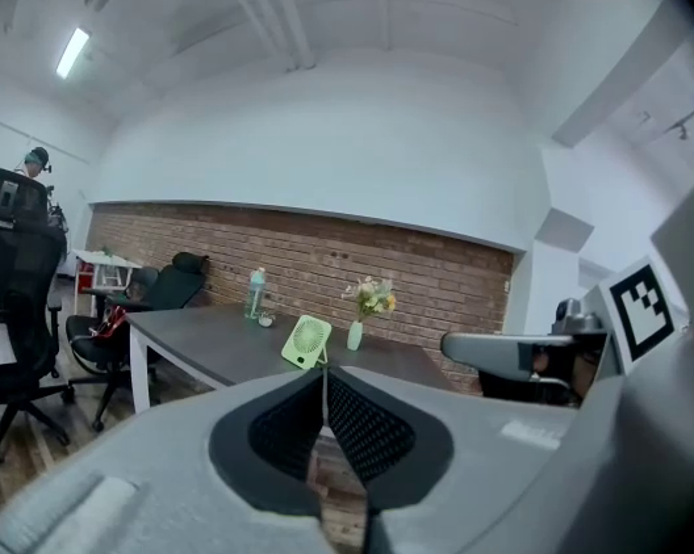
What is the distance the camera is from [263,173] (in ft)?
3.900

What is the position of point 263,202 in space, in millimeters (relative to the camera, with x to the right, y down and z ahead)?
(-540, -486, 1176)

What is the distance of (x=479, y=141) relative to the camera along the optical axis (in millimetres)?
1018

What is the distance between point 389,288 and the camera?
2.793 ft

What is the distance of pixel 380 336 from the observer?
3.881ft

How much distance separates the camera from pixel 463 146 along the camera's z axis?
103.2cm

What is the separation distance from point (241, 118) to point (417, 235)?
169.9 cm

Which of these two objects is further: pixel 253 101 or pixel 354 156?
pixel 253 101

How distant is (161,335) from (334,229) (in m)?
1.061

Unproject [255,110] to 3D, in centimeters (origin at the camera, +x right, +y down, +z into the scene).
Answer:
(-73.3, -138.4, 123.7)

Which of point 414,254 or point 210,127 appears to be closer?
point 414,254

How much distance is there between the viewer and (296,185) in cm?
115.3

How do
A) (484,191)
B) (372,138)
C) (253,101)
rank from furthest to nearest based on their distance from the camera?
(253,101) > (372,138) > (484,191)

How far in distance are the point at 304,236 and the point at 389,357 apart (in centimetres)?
89.0

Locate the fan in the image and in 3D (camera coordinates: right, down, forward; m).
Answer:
[305,341], at (-0.134, 0.216, 0.630)

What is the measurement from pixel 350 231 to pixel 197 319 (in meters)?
0.972

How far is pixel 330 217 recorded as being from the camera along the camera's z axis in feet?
4.120

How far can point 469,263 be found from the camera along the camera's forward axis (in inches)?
45.06
